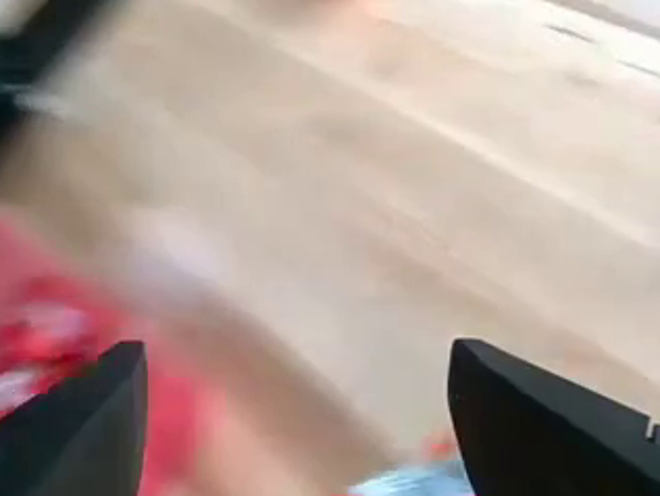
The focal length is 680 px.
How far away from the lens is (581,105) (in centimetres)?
33.5

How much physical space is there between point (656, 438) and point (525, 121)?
0.285m

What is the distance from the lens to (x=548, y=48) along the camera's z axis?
0.353 meters

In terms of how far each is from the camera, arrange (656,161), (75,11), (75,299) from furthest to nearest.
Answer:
(75,11)
(75,299)
(656,161)

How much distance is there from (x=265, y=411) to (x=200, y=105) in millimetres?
206

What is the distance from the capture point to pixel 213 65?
1.450 feet

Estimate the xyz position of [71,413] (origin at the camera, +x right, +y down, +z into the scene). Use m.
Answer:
(-0.030, 0.019, 0.074)

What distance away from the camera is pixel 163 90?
0.452 metres

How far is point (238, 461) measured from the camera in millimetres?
327

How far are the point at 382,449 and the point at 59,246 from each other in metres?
0.256

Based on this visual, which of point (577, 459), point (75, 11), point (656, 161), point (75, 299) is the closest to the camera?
point (577, 459)

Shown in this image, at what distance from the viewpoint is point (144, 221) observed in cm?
41.2

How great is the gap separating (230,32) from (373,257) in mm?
202

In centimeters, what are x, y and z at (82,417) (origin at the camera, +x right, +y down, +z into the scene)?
(-2.8, 1.9, 7.3)

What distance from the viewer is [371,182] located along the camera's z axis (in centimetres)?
36.2

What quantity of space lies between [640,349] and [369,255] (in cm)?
12.5

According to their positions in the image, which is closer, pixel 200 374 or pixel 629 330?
pixel 629 330

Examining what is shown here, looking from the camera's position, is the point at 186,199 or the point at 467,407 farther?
the point at 186,199

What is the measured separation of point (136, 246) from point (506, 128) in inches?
8.74

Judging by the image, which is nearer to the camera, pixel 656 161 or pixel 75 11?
pixel 656 161

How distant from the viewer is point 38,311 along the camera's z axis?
382 mm

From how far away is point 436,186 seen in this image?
1.139 feet

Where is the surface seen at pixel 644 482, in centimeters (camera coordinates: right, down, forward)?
(2.9, 2.2, 6.6)
